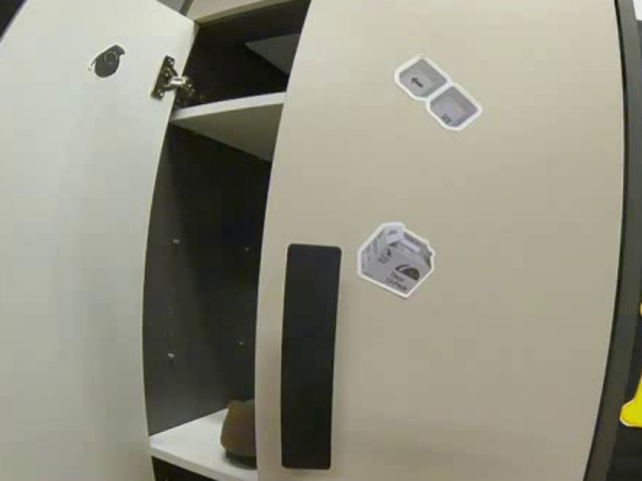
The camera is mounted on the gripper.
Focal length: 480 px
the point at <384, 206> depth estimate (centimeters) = 31.0
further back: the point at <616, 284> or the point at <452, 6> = point at <452, 6>
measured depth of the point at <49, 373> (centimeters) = 40.5
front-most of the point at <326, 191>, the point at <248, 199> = point at <326, 191>
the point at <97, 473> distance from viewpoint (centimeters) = 43.1
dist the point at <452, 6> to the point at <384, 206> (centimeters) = 20.3
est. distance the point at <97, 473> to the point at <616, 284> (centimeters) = 56.5
